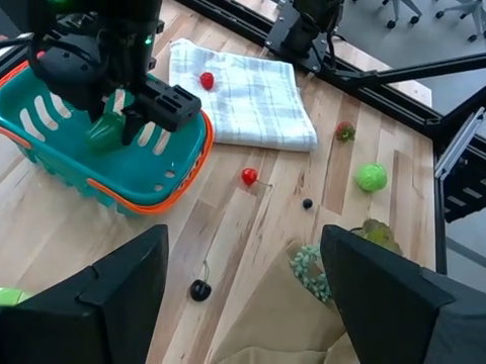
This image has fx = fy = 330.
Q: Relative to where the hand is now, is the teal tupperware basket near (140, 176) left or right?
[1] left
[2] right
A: [1] left
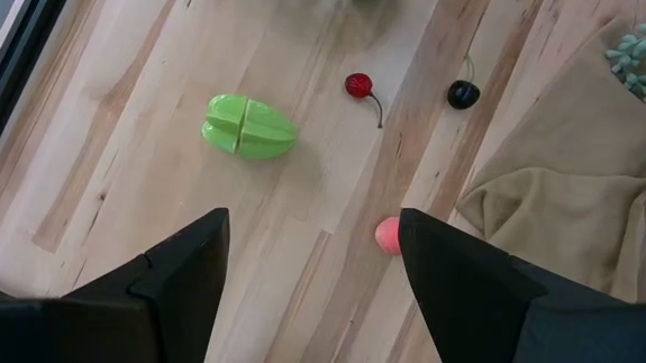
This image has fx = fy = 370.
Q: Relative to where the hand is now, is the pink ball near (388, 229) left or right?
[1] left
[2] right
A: [2] right
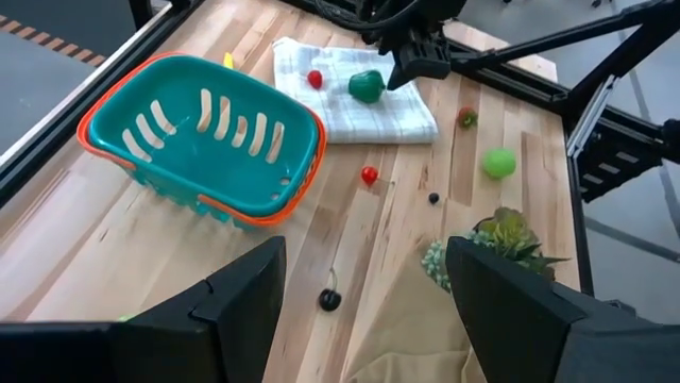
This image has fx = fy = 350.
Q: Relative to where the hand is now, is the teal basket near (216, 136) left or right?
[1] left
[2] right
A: [1] left
